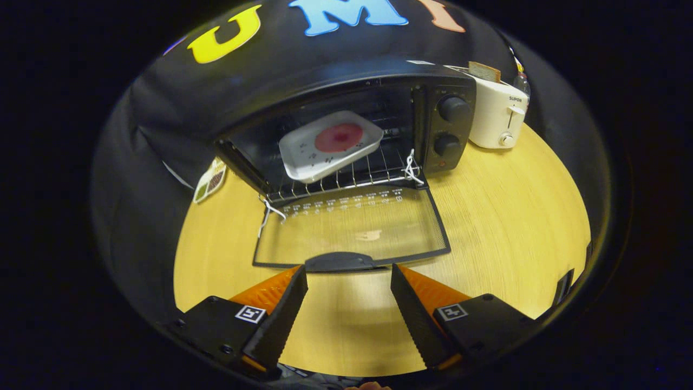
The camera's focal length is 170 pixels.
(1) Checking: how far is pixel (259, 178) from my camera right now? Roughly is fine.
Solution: 24 centimeters
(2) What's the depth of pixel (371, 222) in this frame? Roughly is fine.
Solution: 24 centimeters
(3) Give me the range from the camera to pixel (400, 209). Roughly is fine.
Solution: 25 centimeters
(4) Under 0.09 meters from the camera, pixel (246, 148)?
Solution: no
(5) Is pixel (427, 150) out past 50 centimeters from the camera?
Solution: no
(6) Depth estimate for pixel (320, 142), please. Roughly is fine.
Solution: 26 centimeters
